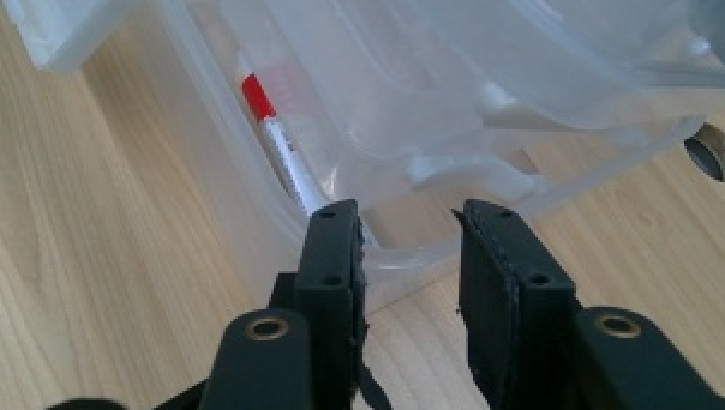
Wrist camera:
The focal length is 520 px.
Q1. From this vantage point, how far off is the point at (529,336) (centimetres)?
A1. Depth: 7.6 cm.

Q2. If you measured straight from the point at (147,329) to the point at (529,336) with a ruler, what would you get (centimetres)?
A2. roughly 17.1 cm

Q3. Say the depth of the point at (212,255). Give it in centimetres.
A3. The point at (212,255) sits about 22.5 cm away.

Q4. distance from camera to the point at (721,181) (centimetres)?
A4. It's 33.9 cm away.

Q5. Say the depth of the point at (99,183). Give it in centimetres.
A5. Close to 22.6 cm.

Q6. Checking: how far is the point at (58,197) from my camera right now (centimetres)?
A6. Roughly 21.8 cm from the viewpoint.

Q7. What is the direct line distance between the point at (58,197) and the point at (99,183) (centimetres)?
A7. 1.7 cm

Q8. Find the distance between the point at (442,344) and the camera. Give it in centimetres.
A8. It's about 23.5 cm away.

